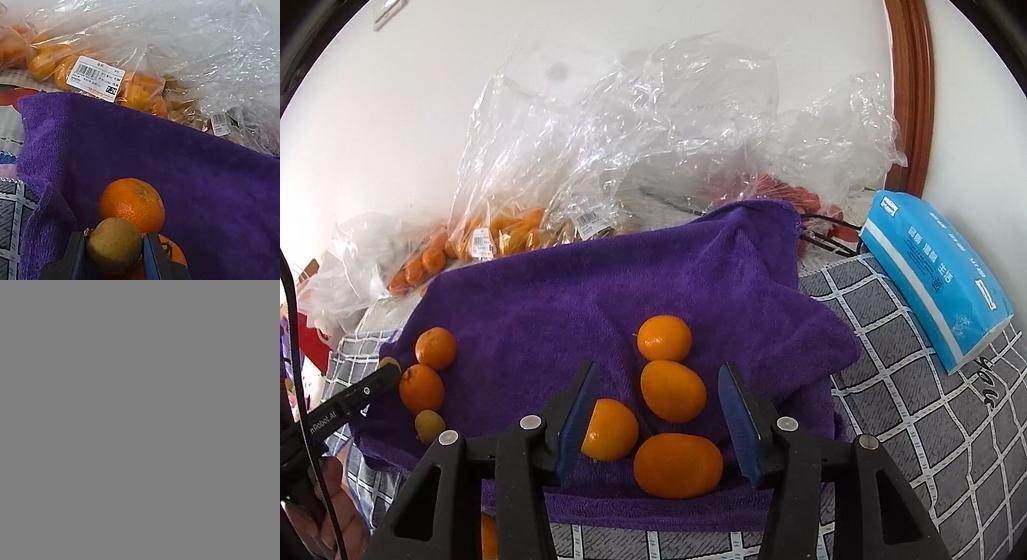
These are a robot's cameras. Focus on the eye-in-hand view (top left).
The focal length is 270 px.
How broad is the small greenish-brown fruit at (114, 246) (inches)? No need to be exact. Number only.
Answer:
1
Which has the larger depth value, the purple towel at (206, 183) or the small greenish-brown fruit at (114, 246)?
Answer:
purple towel
